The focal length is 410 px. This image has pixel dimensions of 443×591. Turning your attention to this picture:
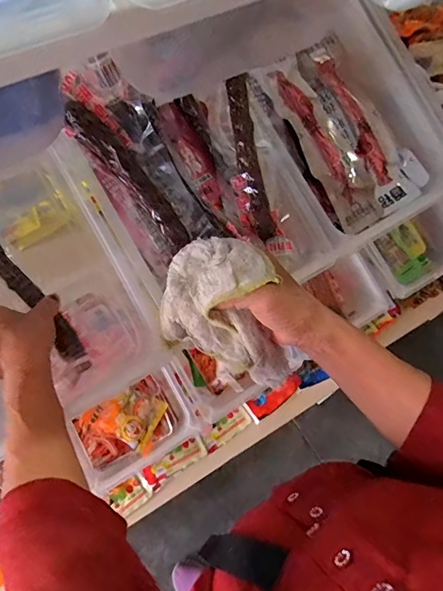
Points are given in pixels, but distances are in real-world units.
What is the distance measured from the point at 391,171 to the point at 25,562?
54.6 centimetres

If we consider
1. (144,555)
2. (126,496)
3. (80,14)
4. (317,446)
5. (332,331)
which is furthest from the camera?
(317,446)

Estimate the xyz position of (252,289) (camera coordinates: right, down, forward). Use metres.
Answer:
(0.026, -0.005, 0.343)

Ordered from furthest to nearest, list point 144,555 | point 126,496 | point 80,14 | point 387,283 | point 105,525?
point 144,555 > point 126,496 > point 387,283 > point 105,525 > point 80,14

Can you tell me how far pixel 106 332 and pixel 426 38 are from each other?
641 millimetres

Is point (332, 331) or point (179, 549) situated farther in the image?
point (179, 549)

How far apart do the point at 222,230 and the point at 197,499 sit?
3.027ft

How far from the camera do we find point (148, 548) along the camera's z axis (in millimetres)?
1072

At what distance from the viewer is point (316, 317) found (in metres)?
0.36

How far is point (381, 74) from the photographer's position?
53.9 centimetres

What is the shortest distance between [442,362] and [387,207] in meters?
1.41

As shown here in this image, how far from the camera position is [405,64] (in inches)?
20.54

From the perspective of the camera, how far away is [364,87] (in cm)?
54.7

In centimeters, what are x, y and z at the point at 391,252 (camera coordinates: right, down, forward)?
(37.5, -9.5, 90.6)

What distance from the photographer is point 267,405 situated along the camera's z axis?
0.90 meters

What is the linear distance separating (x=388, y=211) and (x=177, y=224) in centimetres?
27.2

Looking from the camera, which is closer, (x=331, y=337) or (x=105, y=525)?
(x=105, y=525)

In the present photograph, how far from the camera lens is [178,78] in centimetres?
25.3

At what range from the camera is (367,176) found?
0.51 m

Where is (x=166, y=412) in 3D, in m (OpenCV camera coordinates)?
(-0.093, 0.198, 0.696)

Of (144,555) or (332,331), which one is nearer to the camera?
(332,331)

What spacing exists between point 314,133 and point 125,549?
0.46m

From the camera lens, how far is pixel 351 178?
0.49 meters
